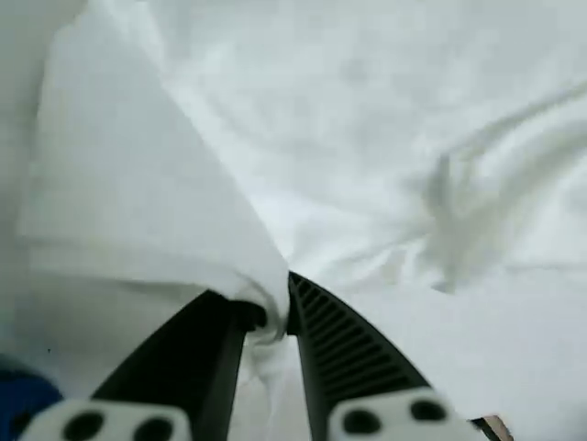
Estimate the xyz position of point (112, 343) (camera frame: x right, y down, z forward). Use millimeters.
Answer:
(-92, 62, 211)

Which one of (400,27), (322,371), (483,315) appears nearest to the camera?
(322,371)

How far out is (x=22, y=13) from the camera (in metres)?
0.135

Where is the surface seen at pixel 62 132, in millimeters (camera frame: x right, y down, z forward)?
(-84, -32, 151)

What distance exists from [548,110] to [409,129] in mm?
53

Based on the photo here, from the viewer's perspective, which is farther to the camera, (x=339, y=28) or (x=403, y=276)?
(x=403, y=276)

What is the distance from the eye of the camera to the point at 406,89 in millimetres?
153

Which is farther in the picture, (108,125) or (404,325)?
(404,325)

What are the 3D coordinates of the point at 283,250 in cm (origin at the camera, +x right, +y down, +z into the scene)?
(-0.4, 1.3, 18.4)

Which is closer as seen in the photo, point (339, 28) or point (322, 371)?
point (322, 371)

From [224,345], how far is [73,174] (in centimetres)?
10.1

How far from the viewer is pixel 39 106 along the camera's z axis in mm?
148

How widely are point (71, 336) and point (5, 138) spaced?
103 millimetres

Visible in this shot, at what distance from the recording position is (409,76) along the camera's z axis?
0.150 m

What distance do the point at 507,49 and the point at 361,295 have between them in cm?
12.0

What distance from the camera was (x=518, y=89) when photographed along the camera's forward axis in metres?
0.154

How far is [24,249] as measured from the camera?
0.177 meters

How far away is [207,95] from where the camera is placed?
0.152 metres

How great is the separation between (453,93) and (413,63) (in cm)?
2.0

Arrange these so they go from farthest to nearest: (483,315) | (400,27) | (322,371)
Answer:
(483,315), (400,27), (322,371)

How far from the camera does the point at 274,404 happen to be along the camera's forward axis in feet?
0.798

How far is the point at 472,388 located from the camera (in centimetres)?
24.5

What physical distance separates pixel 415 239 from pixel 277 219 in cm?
6.4
